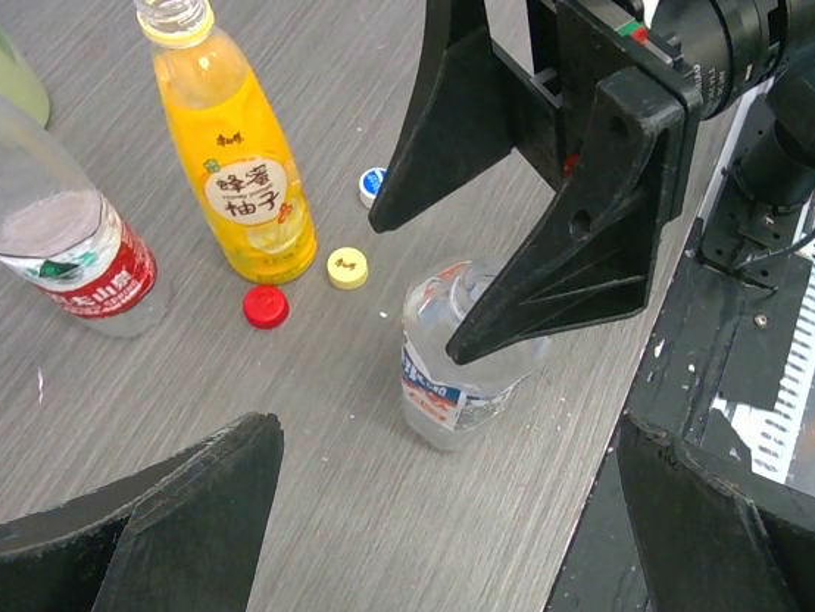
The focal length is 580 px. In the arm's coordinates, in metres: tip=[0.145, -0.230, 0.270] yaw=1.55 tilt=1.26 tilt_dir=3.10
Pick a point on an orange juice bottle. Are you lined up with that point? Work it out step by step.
Orange juice bottle: pixel (230, 140)
Spot straight below the gripper: (426, 525)
Offset right in the picture ≈ -0.108 m
Offset up in the picture ≈ 0.176 m
Picture right, in the arm's axes = (cos(yaw), sin(yaw)) = (cos(1.55), sin(1.55)) = (0.021, 1.000)
Picture up, in the arm's axes = (-sin(yaw), cos(yaw)) = (-1.000, 0.021)
Move = offset right × picture right + offset up × picture up = -0.108 × (0.021, 1.000) + 0.176 × (-1.000, 0.021) = (-0.178, -0.104) m
New position = tip + move = (0.145, -0.230) + (-0.178, -0.104) = (-0.033, -0.334) m
Length of the move = √((-0.178)² + (-0.104)²) = 0.206 m
Lined up (within 0.02 m)? 0.206 ≥ 0.02, so no
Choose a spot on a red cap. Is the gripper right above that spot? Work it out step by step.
Red cap: pixel (265, 302)
Spot straight below the gripper: (426, 525)
Offset right in the picture ≈ -0.118 m
Offset up in the picture ≈ 0.152 m
Picture right, in the arm's axes = (cos(yaw), sin(yaw)) = (cos(1.55), sin(1.55)) = (0.021, 1.000)
Picture up, in the arm's axes = (-sin(yaw), cos(yaw)) = (-1.000, 0.021)
Move = offset right × picture right + offset up × picture up = -0.118 × (0.021, 1.000) + 0.152 × (-1.000, 0.021) = (-0.154, -0.115) m
New position = tip + move = (0.145, -0.230) + (-0.154, -0.115) = (-0.009, -0.345) m
Length of the move = √((-0.154)² + (-0.115)²) = 0.192 m
Lined up (within 0.02 m)? 0.192 ≥ 0.02, so no
